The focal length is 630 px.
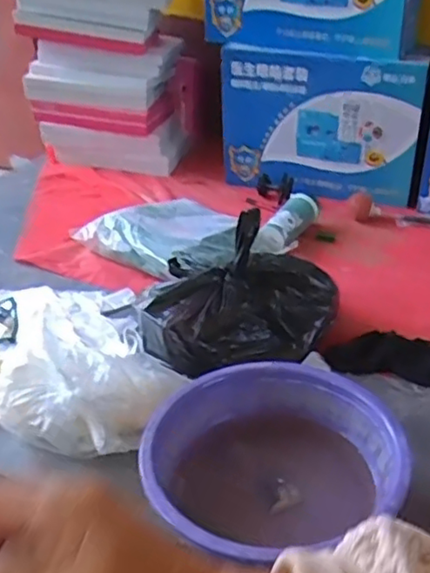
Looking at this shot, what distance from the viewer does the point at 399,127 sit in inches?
52.54

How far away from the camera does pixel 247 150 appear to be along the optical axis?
58.85 inches

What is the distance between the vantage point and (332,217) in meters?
1.382

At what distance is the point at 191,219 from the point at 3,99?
1092 mm

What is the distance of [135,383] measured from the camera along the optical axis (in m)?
0.813

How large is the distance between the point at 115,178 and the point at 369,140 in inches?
24.47

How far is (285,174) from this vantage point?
147.9 cm

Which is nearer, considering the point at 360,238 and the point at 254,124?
the point at 360,238

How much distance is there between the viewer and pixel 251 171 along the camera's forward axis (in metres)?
1.517

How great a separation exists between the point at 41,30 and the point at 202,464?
1.205m

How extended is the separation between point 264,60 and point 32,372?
903 mm

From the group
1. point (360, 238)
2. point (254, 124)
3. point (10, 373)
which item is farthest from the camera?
point (254, 124)

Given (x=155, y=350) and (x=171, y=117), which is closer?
(x=155, y=350)

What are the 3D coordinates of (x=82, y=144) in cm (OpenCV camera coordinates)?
(-32.7, -35.0, 163.3)

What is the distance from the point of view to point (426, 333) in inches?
41.42

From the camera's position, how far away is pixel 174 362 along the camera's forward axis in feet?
2.948

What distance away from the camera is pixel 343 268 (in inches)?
47.33

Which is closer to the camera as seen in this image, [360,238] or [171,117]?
[360,238]

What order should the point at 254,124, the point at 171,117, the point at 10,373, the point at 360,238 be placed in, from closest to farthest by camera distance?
the point at 10,373
the point at 360,238
the point at 254,124
the point at 171,117

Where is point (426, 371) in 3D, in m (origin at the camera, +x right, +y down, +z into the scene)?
(0.322, 0.129, 0.931)

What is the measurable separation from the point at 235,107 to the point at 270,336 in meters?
0.715

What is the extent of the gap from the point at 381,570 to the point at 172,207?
1.101 metres

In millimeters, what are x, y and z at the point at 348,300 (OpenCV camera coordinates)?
(239, 26, 1110)
